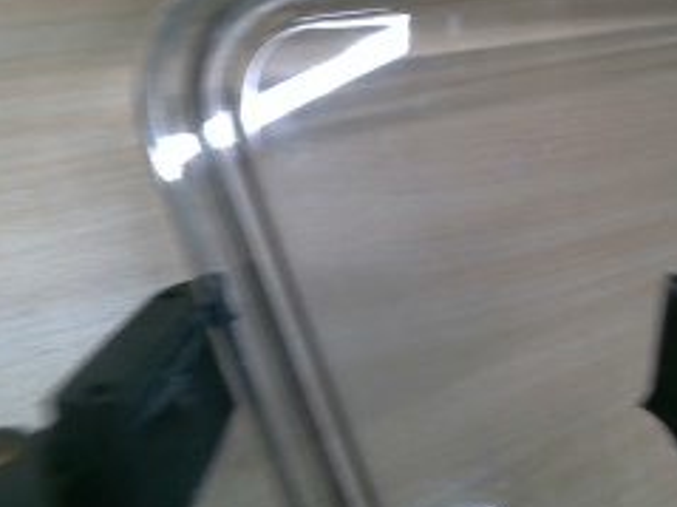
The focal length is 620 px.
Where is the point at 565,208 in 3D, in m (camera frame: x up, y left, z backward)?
(0.011, -0.054, -0.143)

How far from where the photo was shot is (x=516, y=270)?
13.2 cm

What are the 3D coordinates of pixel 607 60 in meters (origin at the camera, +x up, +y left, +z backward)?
(0.054, -0.075, -0.167)

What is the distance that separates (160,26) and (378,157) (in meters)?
0.05

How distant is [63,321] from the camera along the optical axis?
0.10 meters

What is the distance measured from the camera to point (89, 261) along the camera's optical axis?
0.10 m

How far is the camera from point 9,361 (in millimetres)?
95

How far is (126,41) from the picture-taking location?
0.394 feet

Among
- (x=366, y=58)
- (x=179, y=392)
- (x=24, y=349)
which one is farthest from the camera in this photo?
(x=366, y=58)

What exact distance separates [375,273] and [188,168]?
0.04 m

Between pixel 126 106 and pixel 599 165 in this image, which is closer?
pixel 126 106

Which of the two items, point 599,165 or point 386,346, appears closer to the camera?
point 386,346

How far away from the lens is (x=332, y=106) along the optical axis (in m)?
0.13

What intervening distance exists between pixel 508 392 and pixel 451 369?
13 mm

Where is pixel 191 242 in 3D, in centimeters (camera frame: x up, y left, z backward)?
(0.2, 2.5, -10.7)

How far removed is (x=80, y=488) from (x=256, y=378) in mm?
43

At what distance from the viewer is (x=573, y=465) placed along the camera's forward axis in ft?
0.39

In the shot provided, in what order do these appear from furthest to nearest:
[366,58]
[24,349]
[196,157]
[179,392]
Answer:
[366,58] > [196,157] > [24,349] > [179,392]

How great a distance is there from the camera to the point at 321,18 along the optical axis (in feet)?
0.45

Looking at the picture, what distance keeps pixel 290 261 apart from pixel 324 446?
34 mm

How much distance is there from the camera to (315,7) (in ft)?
0.45

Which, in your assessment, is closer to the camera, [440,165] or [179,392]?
[179,392]

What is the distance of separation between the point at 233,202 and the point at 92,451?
6.2 centimetres
